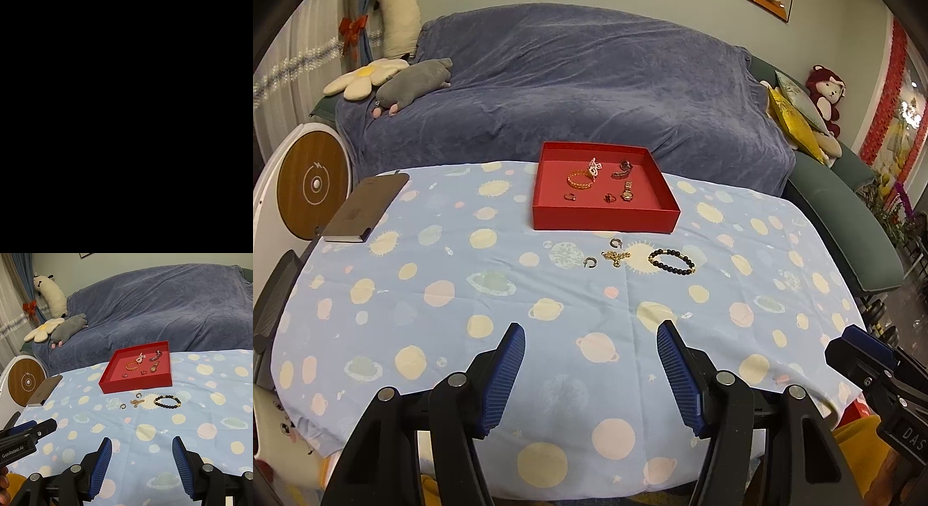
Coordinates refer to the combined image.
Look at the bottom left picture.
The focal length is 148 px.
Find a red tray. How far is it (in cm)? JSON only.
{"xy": [135, 387], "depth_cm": 47.3}
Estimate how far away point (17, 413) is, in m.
0.87
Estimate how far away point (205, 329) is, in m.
0.84
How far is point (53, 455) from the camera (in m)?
0.37
